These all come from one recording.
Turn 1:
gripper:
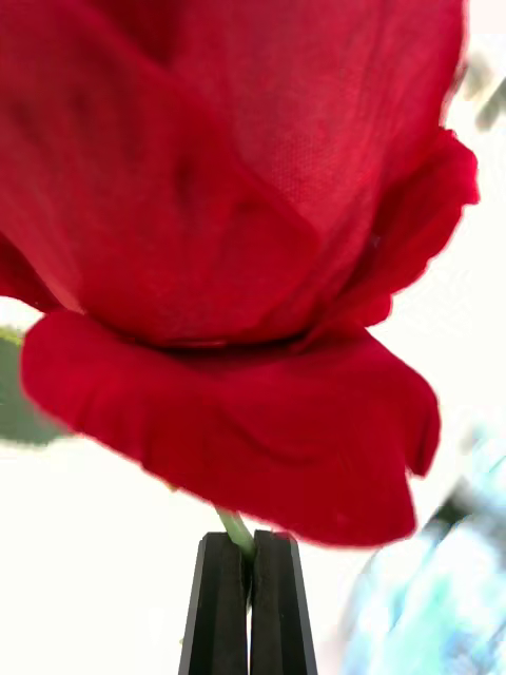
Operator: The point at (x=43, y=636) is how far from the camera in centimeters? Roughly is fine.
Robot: Roughly 26cm.
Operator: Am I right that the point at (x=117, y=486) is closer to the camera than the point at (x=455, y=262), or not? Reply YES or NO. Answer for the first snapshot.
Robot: YES.
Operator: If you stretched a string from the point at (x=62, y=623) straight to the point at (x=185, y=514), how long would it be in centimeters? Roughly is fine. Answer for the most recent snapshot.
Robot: Roughly 10cm.
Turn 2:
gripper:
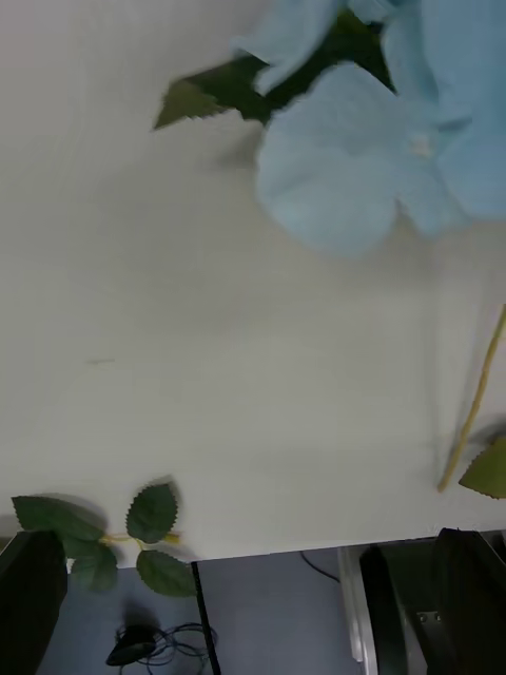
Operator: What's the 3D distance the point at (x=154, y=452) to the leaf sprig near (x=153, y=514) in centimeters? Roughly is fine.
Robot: Roughly 4cm.
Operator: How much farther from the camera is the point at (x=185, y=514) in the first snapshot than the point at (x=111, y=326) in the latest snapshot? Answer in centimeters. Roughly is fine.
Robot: 10cm.
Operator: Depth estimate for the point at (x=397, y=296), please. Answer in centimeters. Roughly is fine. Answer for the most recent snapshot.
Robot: Roughly 19cm.
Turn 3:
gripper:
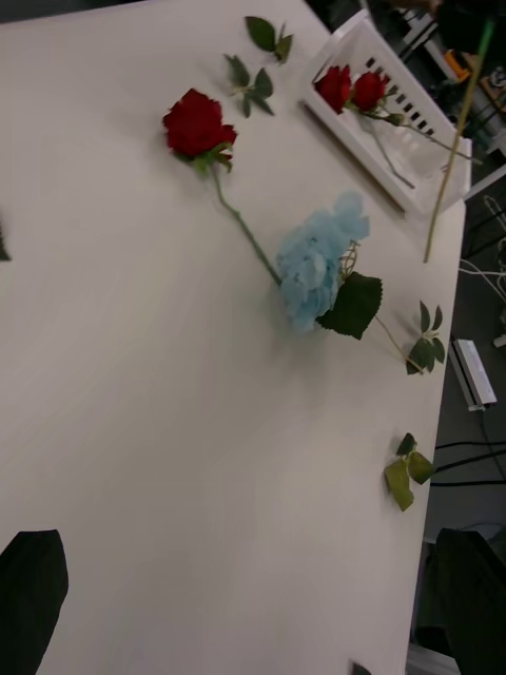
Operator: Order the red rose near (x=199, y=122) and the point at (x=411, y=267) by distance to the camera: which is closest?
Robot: The red rose near (x=199, y=122).
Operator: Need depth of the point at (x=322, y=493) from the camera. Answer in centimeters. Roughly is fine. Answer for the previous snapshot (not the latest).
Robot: Roughly 24cm.
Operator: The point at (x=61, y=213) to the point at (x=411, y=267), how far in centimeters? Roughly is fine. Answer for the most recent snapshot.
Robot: Roughly 61cm.
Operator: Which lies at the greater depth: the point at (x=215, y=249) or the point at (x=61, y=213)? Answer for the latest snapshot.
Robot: The point at (x=215, y=249).
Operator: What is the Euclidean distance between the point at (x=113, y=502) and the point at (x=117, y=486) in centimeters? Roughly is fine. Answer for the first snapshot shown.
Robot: Roughly 1cm.
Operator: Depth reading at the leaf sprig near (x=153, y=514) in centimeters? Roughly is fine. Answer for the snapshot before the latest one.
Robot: Roughly 24cm.
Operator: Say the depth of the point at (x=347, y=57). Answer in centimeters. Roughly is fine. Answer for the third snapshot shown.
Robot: Roughly 86cm.
